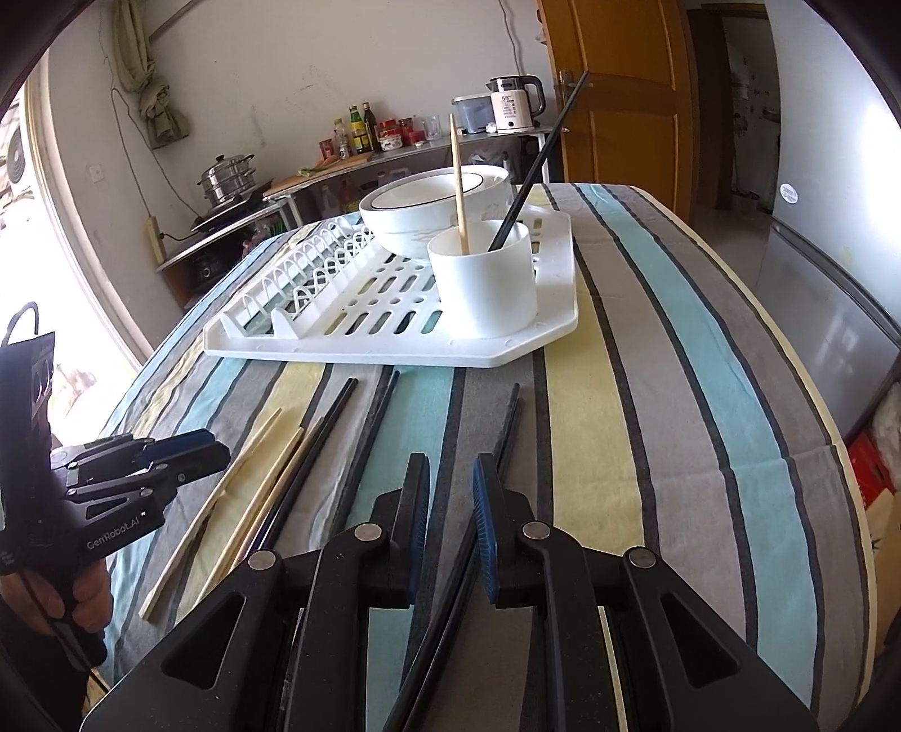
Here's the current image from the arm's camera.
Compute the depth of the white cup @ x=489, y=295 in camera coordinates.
20.6 cm.
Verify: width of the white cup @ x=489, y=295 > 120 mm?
No.
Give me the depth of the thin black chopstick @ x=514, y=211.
21.6 cm.
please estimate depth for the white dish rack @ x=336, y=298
32.3 cm.
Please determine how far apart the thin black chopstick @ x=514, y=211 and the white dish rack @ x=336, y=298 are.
19.2 cm.
